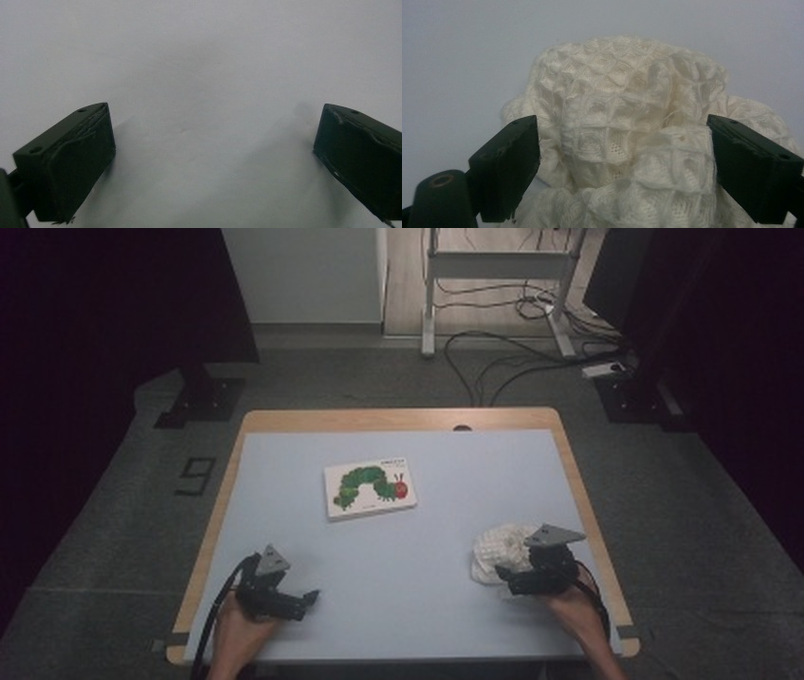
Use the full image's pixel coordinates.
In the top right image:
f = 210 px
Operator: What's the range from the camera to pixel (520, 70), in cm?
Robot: 16.0
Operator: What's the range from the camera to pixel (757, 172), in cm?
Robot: 6.4
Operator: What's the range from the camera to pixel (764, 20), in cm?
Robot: 19.8
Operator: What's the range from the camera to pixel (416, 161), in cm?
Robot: 12.4
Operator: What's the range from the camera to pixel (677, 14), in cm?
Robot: 19.7
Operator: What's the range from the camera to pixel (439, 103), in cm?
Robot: 14.4
